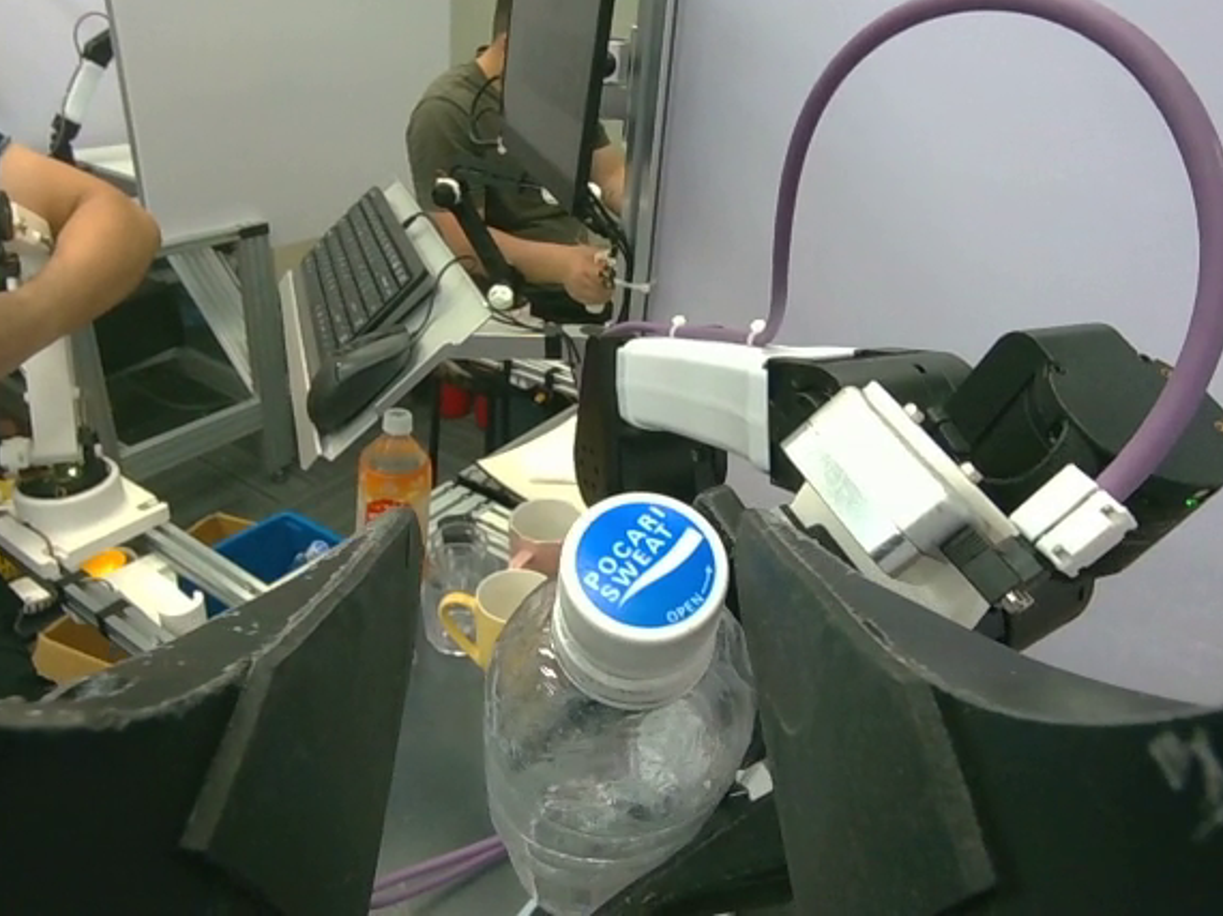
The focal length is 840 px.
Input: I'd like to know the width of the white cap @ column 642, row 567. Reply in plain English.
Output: I'd put it at 2.7 cm.
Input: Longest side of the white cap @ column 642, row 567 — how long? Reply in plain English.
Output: That's around 4.0 cm.
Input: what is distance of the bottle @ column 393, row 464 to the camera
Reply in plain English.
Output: Roughly 90.1 cm from the viewpoint.
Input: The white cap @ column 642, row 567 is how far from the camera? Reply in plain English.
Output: 14.4 cm or so.
